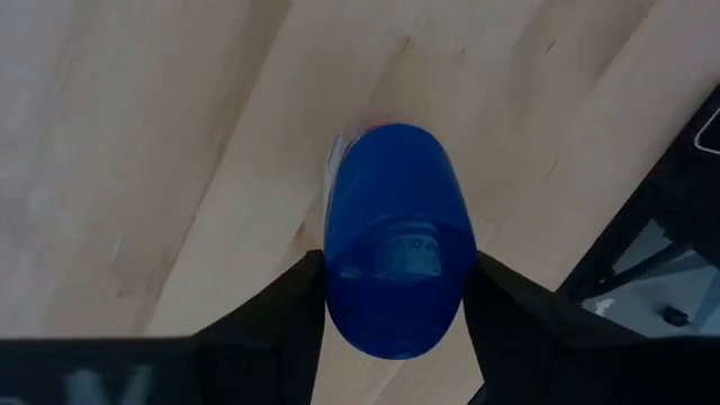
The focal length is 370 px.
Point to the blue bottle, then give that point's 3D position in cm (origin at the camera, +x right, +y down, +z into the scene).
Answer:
(396, 248), at (0.8, 1.0, 9.0)

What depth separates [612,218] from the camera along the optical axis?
0.201 m

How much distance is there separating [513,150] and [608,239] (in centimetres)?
8.2

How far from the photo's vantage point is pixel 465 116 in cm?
17.2

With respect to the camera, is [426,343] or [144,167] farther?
[144,167]

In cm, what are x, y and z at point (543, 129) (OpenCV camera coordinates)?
(8.9, -3.7, 17.9)

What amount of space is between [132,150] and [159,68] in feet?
0.127

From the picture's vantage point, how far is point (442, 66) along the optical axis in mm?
163

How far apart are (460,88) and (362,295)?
11.6cm

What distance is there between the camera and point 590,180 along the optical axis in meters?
0.191

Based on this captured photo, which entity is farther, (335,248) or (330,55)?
(330,55)

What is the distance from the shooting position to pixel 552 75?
0.557ft

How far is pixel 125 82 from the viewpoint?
15.2 cm

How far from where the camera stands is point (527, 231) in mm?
198

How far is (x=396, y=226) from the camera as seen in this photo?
88 mm

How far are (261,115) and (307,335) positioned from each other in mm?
113

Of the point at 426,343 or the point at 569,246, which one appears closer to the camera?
the point at 426,343

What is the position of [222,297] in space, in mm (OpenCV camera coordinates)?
(-74, 49, 192)
